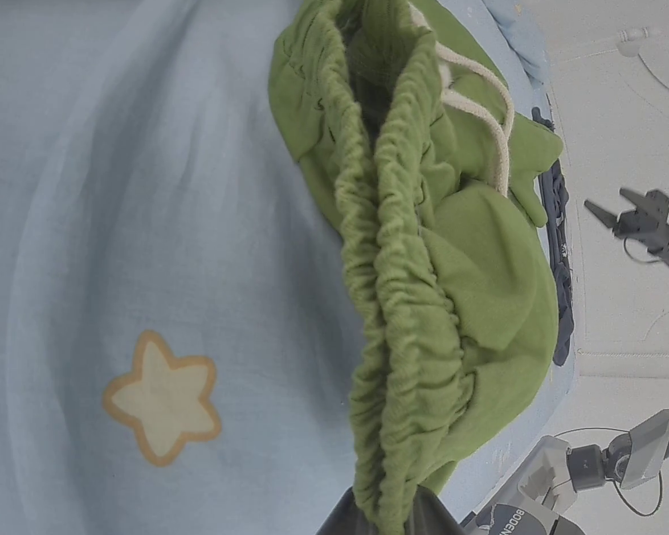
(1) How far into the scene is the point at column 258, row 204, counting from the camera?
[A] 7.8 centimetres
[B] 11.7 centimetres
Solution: B
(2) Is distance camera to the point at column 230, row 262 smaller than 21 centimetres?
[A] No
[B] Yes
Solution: B
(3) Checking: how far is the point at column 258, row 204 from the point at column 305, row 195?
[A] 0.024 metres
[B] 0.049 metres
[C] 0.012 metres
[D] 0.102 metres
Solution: A
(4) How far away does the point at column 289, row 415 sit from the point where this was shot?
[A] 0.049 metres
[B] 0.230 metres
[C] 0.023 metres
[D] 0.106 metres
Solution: D
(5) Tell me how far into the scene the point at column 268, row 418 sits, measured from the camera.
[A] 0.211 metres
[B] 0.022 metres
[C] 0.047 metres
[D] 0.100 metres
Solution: D
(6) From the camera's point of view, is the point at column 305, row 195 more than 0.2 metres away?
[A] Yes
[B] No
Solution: B
